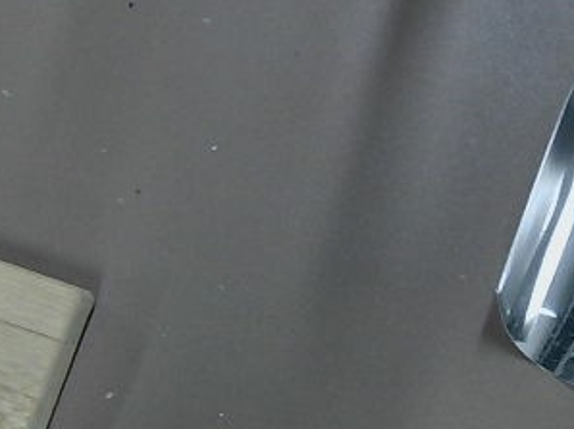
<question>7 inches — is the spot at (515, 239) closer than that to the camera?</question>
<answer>nope</answer>
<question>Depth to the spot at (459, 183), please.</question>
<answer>about 13.6 inches</answer>
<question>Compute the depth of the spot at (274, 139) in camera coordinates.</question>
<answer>about 14.2 inches</answer>
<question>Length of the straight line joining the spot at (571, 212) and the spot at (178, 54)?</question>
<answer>about 6.6 inches</answer>
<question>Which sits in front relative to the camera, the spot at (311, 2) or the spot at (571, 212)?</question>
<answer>the spot at (571, 212)</answer>
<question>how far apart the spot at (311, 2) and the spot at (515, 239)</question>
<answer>about 5.1 inches</answer>
